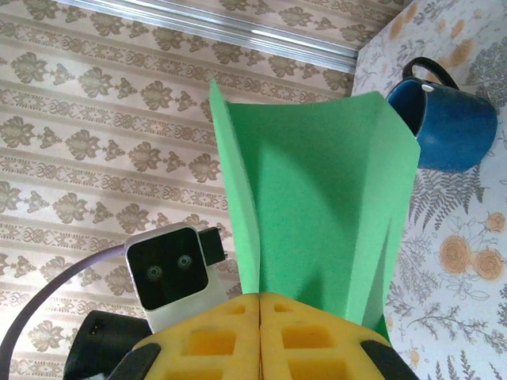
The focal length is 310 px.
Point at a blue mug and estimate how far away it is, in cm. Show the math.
Position in the image: (453, 123)
Opposite edges: (393, 89), (483, 156)
Size in the image = sqrt((483 - 393)^2 + (156 - 89)^2) = 112 px
Physical size ≈ 11.3 cm
Depth = focal length * physical size / size in the image = 310 * 11.3 / 112 = 31.3 cm
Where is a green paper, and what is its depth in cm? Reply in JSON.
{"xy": [319, 174], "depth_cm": 12.3}
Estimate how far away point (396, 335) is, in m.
0.393
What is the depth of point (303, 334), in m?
0.072
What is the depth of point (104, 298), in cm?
67.7
